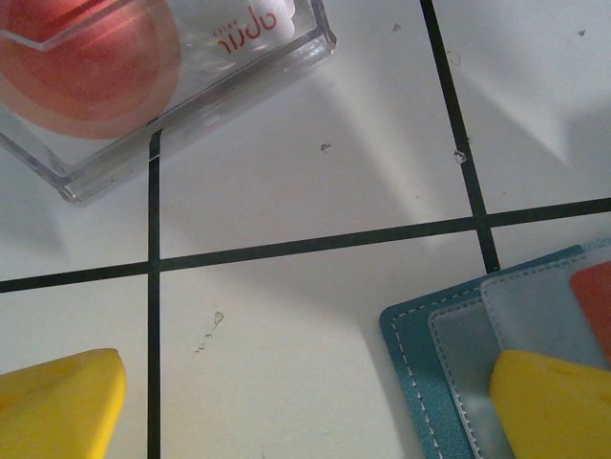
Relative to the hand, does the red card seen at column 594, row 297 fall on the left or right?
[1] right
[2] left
[1]
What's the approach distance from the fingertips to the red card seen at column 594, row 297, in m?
0.009 m
